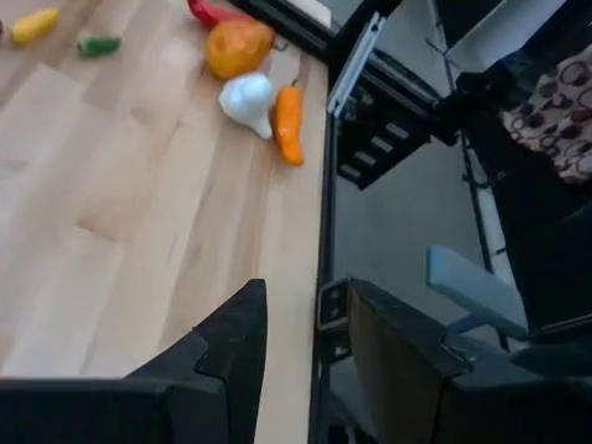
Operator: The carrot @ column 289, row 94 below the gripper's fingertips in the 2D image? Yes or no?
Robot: no
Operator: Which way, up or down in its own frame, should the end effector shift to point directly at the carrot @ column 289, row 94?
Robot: up
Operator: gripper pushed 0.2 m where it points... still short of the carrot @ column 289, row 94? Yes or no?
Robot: yes
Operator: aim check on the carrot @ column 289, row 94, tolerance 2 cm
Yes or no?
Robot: no
